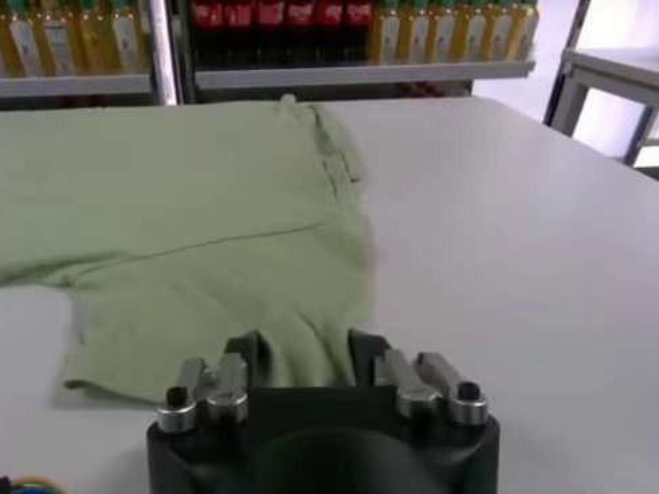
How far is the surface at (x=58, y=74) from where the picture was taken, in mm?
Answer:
990 mm.
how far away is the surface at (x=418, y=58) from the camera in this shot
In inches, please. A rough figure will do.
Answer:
46 in.
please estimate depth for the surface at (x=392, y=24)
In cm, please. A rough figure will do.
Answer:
109 cm.
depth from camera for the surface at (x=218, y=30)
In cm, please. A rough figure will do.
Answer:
100 cm.
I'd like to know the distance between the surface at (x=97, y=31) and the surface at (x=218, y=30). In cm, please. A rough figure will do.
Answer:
27 cm.
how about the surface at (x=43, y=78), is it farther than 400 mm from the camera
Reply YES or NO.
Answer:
YES.
